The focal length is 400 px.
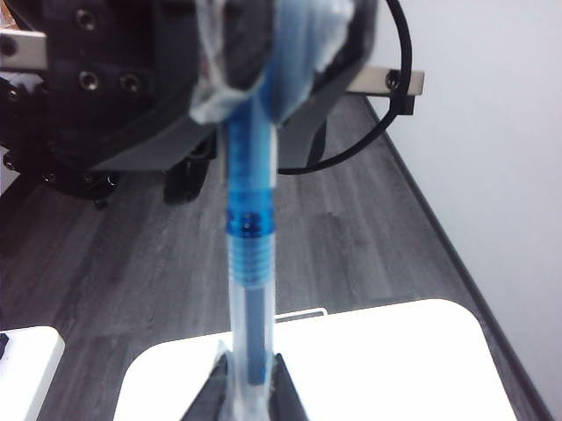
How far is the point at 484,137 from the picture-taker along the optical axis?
1.20m

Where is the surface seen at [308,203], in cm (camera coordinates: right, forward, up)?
(12.8, 225.7, 3.0)

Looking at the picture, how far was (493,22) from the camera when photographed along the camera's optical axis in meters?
1.04

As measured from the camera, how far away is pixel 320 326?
1.786 ft

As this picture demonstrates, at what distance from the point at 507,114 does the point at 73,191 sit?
110.8 centimetres

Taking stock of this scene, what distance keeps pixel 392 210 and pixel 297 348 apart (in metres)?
1.66

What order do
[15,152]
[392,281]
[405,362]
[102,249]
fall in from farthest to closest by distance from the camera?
[102,249] → [392,281] → [405,362] → [15,152]

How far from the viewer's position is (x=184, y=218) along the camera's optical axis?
2417 millimetres

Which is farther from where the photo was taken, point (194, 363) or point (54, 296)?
point (54, 296)

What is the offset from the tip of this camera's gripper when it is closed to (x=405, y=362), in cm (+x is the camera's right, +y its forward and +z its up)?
(15.3, 39.1, -14.9)

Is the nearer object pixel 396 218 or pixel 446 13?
pixel 446 13

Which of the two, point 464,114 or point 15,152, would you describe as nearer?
point 15,152

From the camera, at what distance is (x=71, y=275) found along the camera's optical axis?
215.8 centimetres

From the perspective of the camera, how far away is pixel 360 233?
197.3 centimetres

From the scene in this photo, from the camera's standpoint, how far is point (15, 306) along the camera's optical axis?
2026 mm

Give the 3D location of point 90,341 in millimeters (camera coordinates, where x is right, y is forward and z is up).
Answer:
(-859, 1768, -584)

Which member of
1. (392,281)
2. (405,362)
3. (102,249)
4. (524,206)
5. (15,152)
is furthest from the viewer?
(102,249)

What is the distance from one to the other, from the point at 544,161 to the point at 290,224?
1348 millimetres

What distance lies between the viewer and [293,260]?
75.33 inches

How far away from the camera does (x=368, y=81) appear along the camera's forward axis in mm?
165

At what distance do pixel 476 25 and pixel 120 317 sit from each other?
5.927ft

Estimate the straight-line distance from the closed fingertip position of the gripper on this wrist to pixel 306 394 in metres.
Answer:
0.42

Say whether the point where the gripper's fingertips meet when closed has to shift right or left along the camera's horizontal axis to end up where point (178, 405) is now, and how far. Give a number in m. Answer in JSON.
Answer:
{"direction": "left", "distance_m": 0.122}

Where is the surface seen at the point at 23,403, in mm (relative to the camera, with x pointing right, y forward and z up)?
(-332, 502, -245)

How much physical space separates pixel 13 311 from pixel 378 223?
188.4 cm

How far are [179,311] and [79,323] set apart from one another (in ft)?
1.57

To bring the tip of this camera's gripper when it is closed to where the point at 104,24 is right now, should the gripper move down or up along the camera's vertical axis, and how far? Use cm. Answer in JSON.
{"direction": "up", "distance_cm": 8.9}
